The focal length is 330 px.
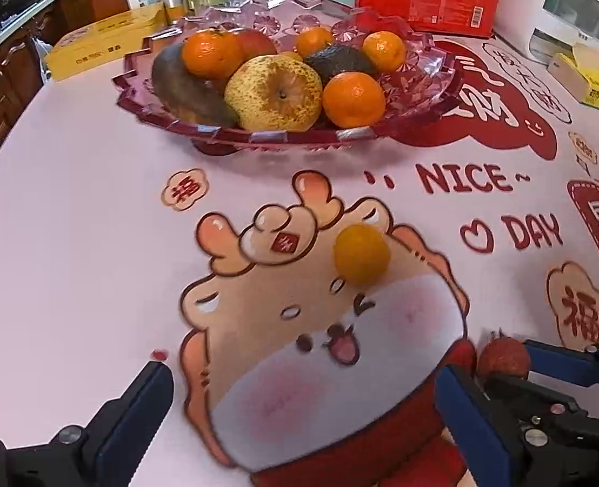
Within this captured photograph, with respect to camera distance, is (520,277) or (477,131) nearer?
(520,277)

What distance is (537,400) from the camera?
11.2 centimetres

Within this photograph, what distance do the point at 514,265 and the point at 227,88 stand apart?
24.2cm

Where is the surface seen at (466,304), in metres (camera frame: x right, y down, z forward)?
(0.105, 0.036, 0.188)

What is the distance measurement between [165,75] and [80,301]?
0.554 ft

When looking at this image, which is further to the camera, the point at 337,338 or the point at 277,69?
the point at 277,69

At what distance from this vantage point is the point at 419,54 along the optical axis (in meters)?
0.255

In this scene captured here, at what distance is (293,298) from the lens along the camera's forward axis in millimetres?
188

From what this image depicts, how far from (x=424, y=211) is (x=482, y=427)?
17.5 centimetres

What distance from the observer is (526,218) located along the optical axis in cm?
22.8

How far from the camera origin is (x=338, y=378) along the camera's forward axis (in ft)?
0.539

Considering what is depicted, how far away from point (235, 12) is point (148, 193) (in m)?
0.229

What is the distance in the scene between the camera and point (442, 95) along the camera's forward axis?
0.650ft

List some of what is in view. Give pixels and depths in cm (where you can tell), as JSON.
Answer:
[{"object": "yellow box", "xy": [107, 43], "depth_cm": 34.8}, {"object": "yellow tissue pack", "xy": [586, 81]}, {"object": "pink glass fruit bowl", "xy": [248, 135]}, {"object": "loose small orange", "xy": [363, 254], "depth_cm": 17.4}, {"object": "white dispenser", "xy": [561, 0]}]

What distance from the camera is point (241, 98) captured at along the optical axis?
8.32 inches

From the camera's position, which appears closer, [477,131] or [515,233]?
[515,233]

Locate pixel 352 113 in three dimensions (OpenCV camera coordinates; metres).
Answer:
(0.036, -0.090, 0.214)

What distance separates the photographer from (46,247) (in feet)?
0.673
